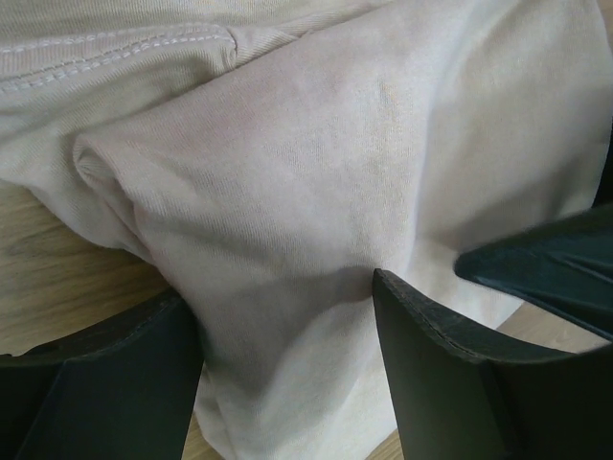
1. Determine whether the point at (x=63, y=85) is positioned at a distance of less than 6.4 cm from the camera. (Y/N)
N.
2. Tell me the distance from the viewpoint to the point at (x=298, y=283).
Approximately 13.2 cm.
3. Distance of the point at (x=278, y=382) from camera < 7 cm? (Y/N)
N.
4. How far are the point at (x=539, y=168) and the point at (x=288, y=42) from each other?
Approximately 15.2 cm.
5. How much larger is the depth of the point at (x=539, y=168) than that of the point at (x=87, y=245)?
Approximately 7.4 cm.
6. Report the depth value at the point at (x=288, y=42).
Approximately 13.1 cm.
